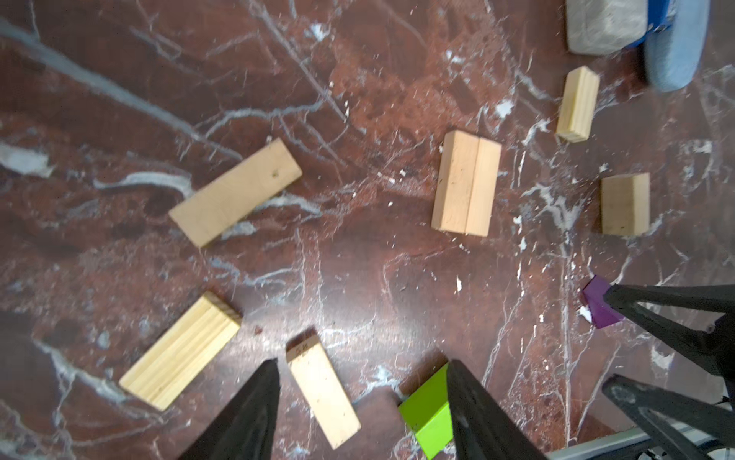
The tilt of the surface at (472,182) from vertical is 89°.
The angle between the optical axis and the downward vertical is 21°.
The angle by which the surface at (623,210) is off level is 89°.
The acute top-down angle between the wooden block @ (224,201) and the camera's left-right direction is 35°.
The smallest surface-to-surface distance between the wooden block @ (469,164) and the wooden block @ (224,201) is 108 mm.
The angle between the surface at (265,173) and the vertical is 89°.
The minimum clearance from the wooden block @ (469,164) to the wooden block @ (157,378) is 153 mm.
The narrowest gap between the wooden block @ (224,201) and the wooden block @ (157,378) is 28 mm.
